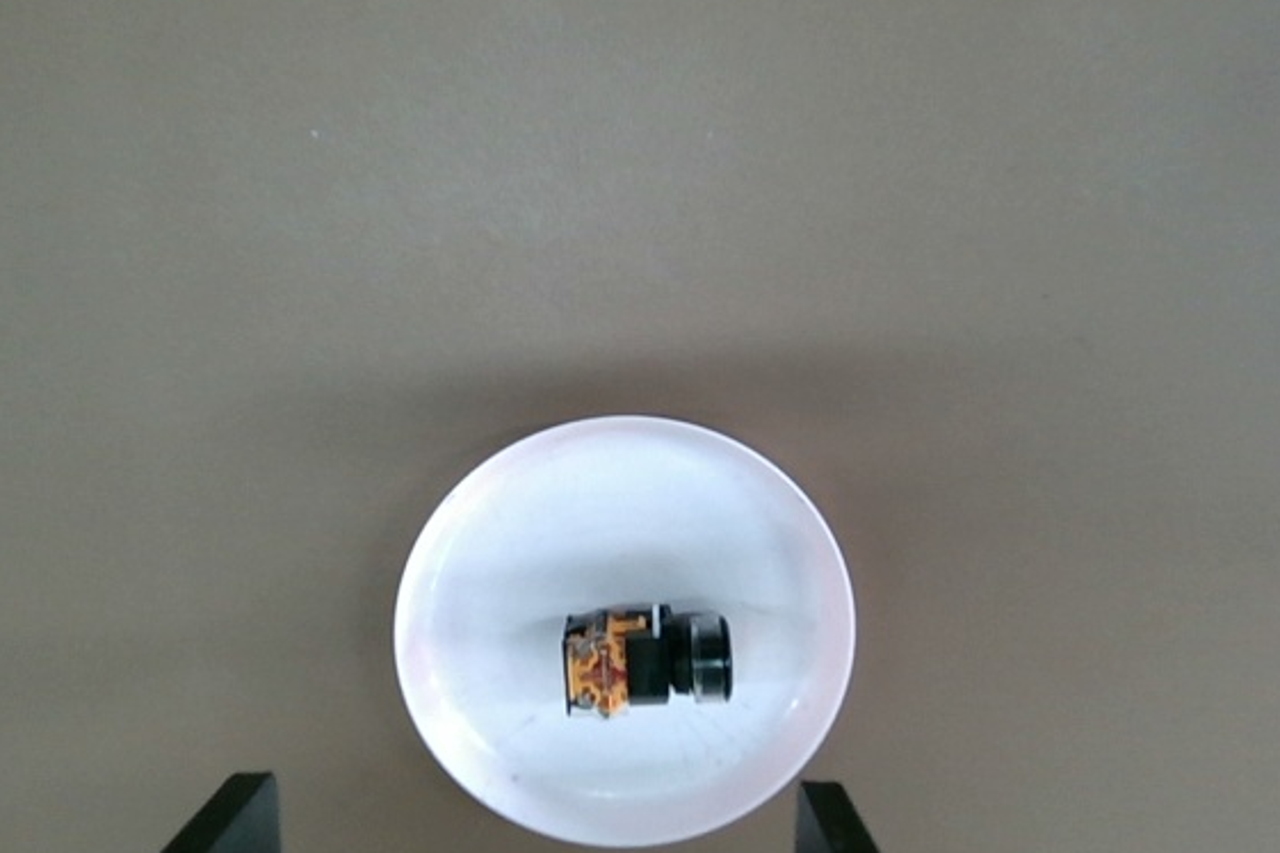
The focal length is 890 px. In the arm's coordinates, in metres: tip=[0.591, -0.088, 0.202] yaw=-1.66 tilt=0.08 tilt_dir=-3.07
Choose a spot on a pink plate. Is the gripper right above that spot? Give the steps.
Pink plate: at (532, 571)
Going straight down, the gripper lands at: (565, 533)
Gap right in the image ~ -0.015 m
Gap up in the image ~ -0.015 m
Image right, in the arm's axes = (cos(yaw), sin(yaw)) = (cos(-1.66), sin(-1.66)) = (-0.089, -0.996)
Image up, in the arm's axes = (-sin(yaw), cos(yaw)) = (0.996, -0.089)
Move = gap right * image right + gap up * image up = -0.015 * (-0.089, -0.996) + (-0.015) * (0.996, -0.089) = (-0.014, 0.016) m
Target = tip + move = (0.591, -0.088) + (-0.014, 0.016) = (0.577, -0.072) m
Length of the move = sqrt((-0.014)**2 + 0.016**2) = 0.021 m
Lined up (within 0.02 m)? 0.021 >= 0.02, so no
